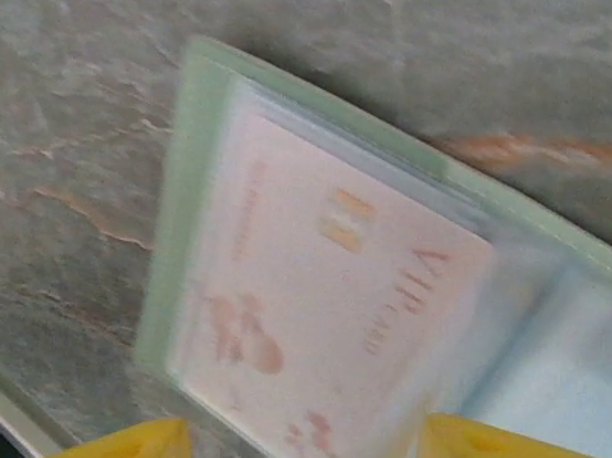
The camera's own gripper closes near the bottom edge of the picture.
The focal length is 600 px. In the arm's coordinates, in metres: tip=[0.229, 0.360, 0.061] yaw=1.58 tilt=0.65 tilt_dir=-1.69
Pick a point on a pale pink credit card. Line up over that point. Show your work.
Pale pink credit card: at (328, 278)
Where the gripper would land: (404, 342)
Gap right in the image ≈ -0.017 m
Gap up in the image ≈ 0.010 m
Image right, in the arm's axes = (cos(yaw), sin(yaw)) = (cos(1.58), sin(1.58)) = (-0.009, 1.000)
Image up, in the arm's axes = (-sin(yaw), cos(yaw)) = (-1.000, -0.009)
Move = gap right · image right + gap up · image up = -0.017 · (-0.009, 1.000) + 0.010 · (-1.000, -0.009) = (-0.010, -0.017) m
Target = tip + move = (0.229, 0.360) + (-0.010, -0.017) = (0.219, 0.343) m
Distance to move = √((-0.010)² + (-0.017)²) = 0.01972 m
Already lined up (within 0.02 m)? 0.01972 < 0.02, so yes
